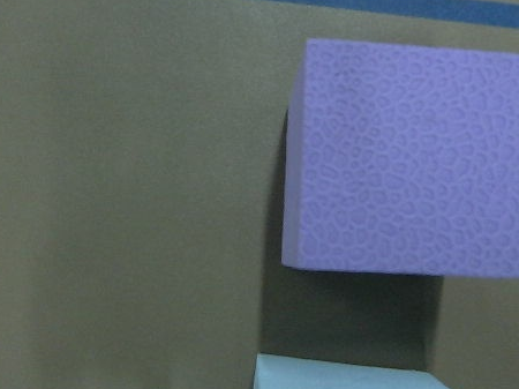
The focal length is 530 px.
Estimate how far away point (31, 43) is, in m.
0.20
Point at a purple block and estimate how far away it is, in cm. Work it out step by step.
Pixel: (408, 134)
Opposite edges: (405, 272), (415, 46)
Size in the image = √((415 - 405)² + (272 - 46)²) = 226 px
Physical size ≈ 6.0 cm
Depth = focal length × physical size / size in the image = 530 × 6.0 / 226 = 14.1 cm
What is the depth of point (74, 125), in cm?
19.2
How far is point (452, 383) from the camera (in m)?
0.19
